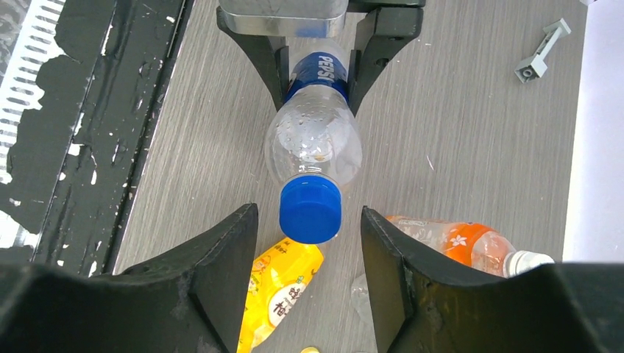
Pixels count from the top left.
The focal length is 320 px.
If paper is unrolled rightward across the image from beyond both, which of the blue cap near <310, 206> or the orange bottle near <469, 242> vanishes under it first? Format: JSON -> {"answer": "the blue cap"}
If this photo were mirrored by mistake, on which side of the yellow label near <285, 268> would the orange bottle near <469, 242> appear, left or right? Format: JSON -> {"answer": "left"}
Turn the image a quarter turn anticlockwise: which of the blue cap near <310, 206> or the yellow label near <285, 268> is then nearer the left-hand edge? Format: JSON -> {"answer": "the blue cap"}
